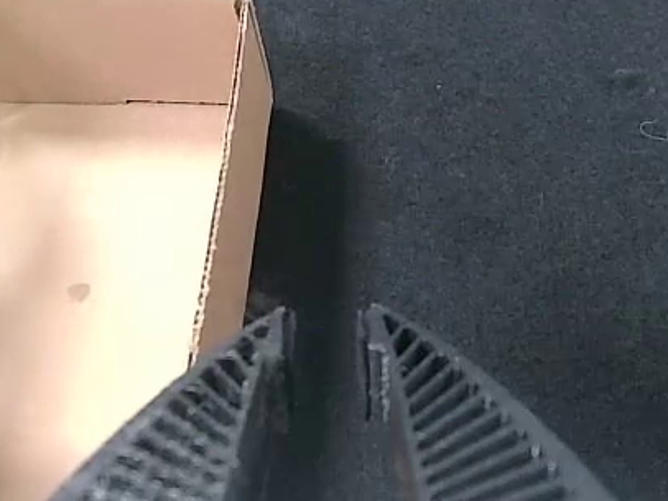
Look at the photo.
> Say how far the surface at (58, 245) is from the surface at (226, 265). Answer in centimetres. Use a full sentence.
The distance separating the surface at (58, 245) and the surface at (226, 265) is roughly 8.3 cm.
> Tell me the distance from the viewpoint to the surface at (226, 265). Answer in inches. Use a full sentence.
From the lens, the surface at (226, 265) is about 7.2 in away.
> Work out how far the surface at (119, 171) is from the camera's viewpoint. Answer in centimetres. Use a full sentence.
The surface at (119, 171) lies at roughly 25.0 cm from the camera.
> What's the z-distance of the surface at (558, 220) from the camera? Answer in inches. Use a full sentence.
From the viewpoint of this photo, the surface at (558, 220) is 9.0 in away.
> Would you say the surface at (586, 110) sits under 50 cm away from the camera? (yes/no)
Yes.
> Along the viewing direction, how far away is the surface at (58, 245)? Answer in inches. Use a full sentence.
In this image, the depth of the surface at (58, 245) is roughly 9.5 in.
